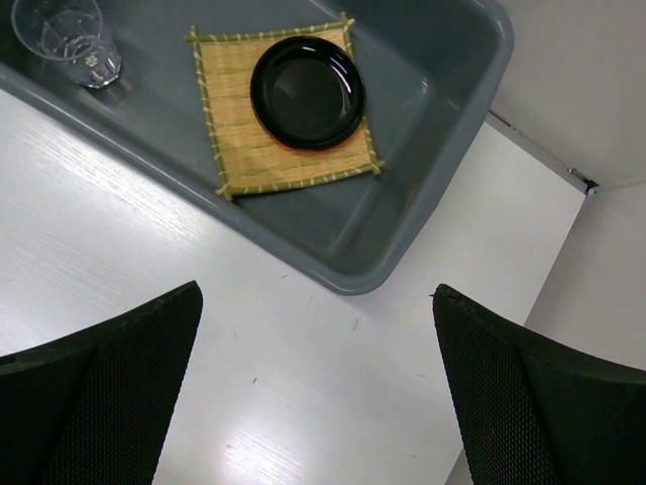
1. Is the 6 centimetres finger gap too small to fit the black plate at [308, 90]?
yes
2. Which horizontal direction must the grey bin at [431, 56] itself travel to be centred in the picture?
left
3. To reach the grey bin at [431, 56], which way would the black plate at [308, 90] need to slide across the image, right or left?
right
